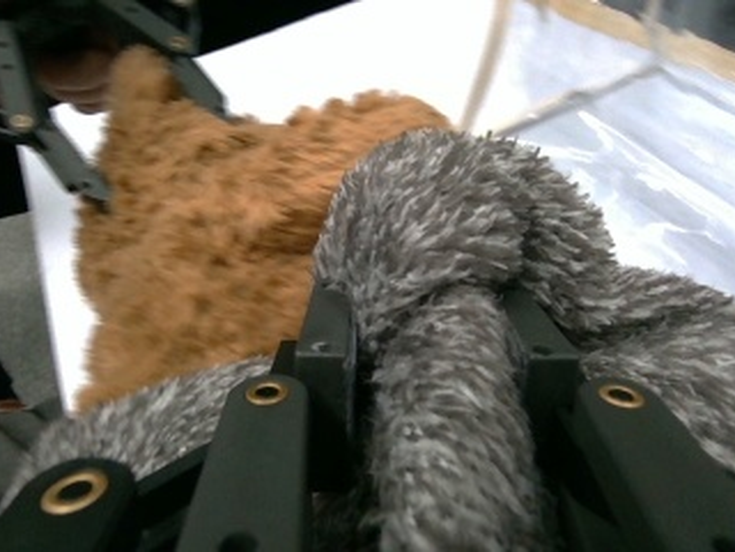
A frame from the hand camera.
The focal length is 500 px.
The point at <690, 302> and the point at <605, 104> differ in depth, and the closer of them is the point at <690, 302>.
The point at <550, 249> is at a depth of 0.093 m.
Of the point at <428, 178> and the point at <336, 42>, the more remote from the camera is the point at <336, 42>.
